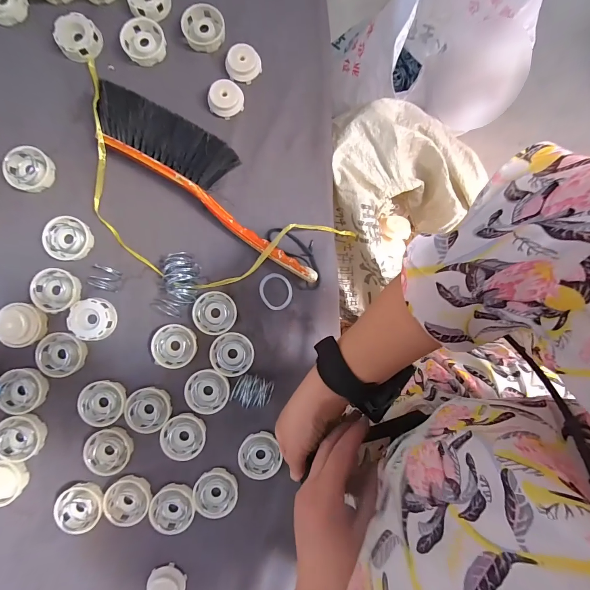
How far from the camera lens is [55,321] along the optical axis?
0.458 metres

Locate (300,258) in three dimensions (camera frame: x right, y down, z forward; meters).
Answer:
(0.008, -0.055, 0.476)

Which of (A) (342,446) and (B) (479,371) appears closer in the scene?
(A) (342,446)

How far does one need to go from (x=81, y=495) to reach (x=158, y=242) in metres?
0.373

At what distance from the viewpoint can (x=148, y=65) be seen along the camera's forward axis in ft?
1.593

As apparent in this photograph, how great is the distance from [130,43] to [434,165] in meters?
0.504

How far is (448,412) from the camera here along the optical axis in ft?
0.758

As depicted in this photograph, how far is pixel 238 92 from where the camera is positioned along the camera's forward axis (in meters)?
0.478

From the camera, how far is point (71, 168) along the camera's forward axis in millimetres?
478

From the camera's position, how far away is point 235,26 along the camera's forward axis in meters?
0.487

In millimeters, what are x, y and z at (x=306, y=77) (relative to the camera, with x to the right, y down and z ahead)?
(17, -333, 493)

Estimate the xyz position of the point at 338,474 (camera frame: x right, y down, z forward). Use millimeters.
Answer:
(34, 141, 252)

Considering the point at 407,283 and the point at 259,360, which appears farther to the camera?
the point at 259,360

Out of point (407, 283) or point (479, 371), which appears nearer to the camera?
point (407, 283)

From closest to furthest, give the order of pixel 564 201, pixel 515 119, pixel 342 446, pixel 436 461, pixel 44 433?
pixel 564 201 < pixel 436 461 < pixel 342 446 < pixel 44 433 < pixel 515 119

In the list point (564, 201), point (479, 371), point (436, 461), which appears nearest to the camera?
point (564, 201)

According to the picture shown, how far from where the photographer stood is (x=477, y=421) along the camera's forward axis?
20.1cm

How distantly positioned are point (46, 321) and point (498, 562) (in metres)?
0.552

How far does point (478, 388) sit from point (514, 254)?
21.0cm

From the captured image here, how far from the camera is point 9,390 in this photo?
440 millimetres

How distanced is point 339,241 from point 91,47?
47.9cm

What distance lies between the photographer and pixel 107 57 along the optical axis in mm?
483

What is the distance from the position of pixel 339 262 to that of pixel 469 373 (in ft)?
0.960
